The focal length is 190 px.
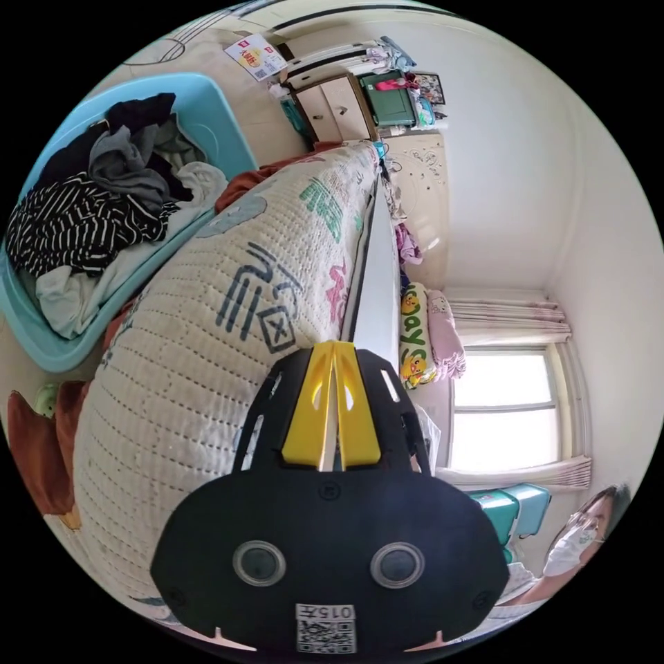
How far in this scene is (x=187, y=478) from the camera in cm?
6.1

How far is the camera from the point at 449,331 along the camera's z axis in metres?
1.416

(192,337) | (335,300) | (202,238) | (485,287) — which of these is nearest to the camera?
(192,337)

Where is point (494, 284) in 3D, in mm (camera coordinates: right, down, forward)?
(2196, -742, 2058)

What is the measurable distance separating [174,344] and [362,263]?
0.323 metres

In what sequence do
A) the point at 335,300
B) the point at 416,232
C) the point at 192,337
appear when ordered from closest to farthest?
the point at 192,337, the point at 335,300, the point at 416,232

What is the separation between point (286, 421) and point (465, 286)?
2911 millimetres

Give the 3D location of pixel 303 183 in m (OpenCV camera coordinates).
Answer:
(-0.040, -0.203, 0.205)

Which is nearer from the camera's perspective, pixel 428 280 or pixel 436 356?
pixel 436 356

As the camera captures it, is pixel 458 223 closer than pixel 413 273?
Yes

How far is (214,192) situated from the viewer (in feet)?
1.046

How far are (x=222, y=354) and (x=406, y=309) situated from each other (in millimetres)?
1745

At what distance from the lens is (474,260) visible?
74.41 inches

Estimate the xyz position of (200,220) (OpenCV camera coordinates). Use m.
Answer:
(-0.216, -0.191, 0.232)

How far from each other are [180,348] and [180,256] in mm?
81

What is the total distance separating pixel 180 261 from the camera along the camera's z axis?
10.6 centimetres

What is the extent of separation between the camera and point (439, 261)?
6.603ft

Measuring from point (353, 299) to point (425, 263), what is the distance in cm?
221.2

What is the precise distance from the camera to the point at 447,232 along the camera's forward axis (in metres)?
1.697

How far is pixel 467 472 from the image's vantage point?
116.6 cm

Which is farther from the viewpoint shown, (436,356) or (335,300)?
(436,356)

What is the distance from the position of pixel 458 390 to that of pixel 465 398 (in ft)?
0.413

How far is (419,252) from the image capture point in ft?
5.974
